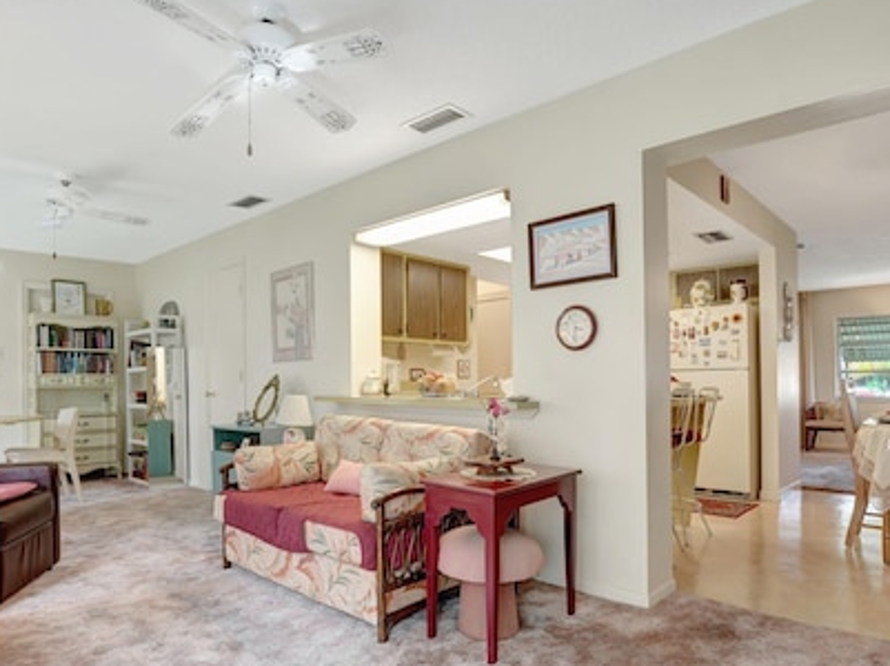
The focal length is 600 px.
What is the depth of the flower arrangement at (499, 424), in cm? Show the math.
Endpoints: (497, 397), (498, 459)
Actual size ≈ 29.4 cm
Apparent size = sqrt((498 - 497)^2 + (459 - 397)^2) = 62 px
Distance from the camera = focal length * actual size / apparent size = 600 * 29.4 / 62 = 284.5 cm
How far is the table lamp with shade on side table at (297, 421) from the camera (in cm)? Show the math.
Endpoints: (295, 394), (295, 442)
Actual size ≈ 35.9 cm
Apparent size = 442 - 394 = 48 px
Distance from the camera = focal length * actual size / apparent size = 600 * 35.9 / 48 = 448.8 cm
